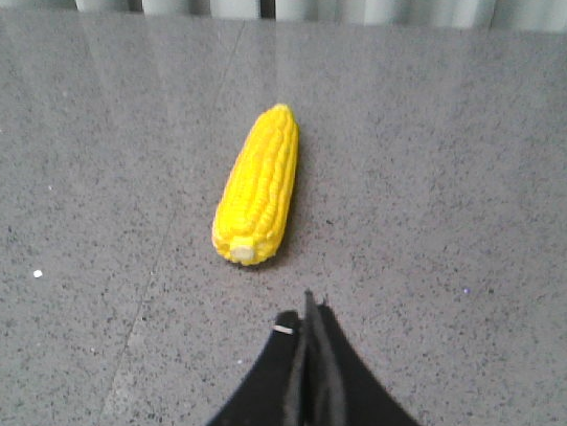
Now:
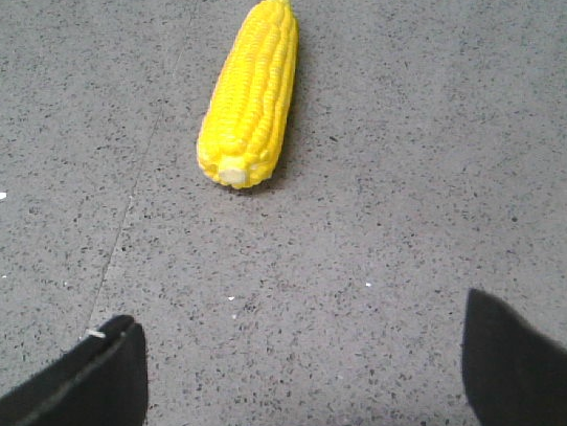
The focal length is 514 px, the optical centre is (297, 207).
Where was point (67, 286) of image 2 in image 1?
[93, 352]
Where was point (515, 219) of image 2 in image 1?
[491, 291]
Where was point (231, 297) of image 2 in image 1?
[240, 361]
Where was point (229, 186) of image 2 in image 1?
[239, 263]
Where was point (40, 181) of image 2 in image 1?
[72, 261]
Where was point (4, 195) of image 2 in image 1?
[40, 273]
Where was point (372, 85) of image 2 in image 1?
[363, 177]
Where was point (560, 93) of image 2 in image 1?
[526, 184]
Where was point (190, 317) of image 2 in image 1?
[203, 379]
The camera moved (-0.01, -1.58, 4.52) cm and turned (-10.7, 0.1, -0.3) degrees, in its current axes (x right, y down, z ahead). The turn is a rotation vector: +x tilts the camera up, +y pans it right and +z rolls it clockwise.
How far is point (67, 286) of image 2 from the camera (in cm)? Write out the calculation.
Same point in image 1: (93, 352)
Lens distortion: small
With the camera's turn undone = (93, 352) rotated by (10.7, -0.1, 0.3) degrees = (98, 251)
Parallax in y = 251 - 286 = -35 px
Pixels from centre = 251 - 207 = 44 px
Depth = (focal length · move down - pixels from centre · move ahead) / parallax = (514 · (-1.58) - 44 · 4.52) / (-35) = (-812.12 - 198.88) / (-35) = -1011 / (-35) = 28.9 cm
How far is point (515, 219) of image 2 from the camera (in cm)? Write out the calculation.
Same point in image 1: (491, 291)
Lens distortion: small
With the camera's turn undone = (491, 291) rotated by (10.7, -0.1, 0.3) degrees = (487, 195)
Parallax in x = 487 - 515 = -28 px
Pixels from centre = 487 - 297 = 190 px
Depth = (focal length · move right - pixels from centre · move ahead) / parallax = (514 · (-0.01) - 190 · 4.52) / (-28) = (-5.14 - 858.8) / (-28) = -863.94 / (-28) = 30.9 cm
